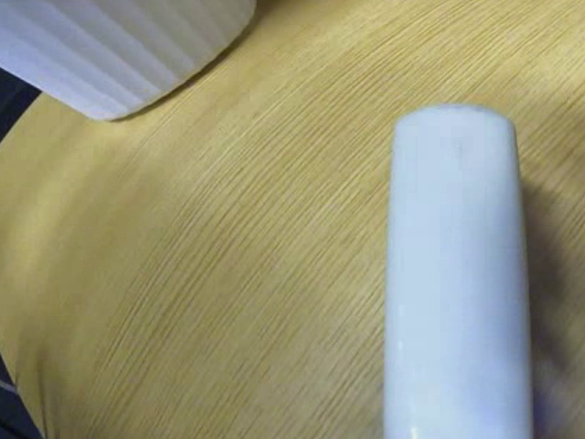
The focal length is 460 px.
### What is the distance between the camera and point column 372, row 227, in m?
Close to 0.182 metres.

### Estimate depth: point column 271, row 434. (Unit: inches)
Depth: 6.5 inches.

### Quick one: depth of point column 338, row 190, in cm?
Approximately 19.9 centimetres.

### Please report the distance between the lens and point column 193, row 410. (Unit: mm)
Looks like 187 millimetres.

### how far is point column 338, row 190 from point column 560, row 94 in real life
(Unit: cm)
About 11.2 centimetres, straight-line.

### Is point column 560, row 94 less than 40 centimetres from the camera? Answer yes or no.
yes

